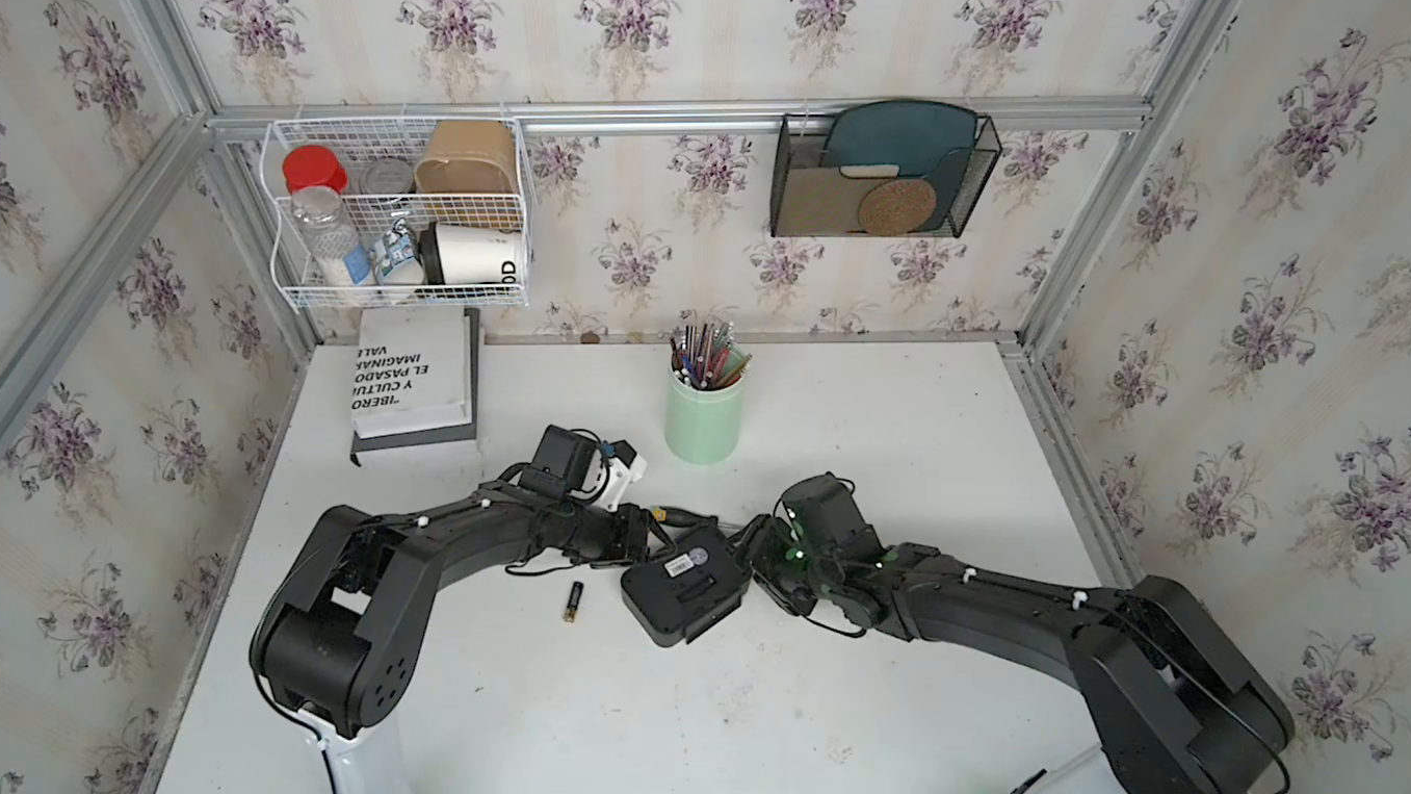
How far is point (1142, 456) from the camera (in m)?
1.04
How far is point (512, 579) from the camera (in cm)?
82.7
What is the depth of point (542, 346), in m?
1.25
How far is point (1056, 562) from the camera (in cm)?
98.1
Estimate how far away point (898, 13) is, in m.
0.91
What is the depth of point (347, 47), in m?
0.92
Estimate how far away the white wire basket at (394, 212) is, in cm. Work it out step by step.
Endpoints: (393, 118), (395, 307)
Actual size ≈ 23.5 cm
Size in pixels = √((395 − 393)² + (307 − 118)²) = 189 px
Focal length ≈ 760 px
Depth = focal length × actual size / size in pixels = 760 × 23.5 / 189 = 94.5 cm
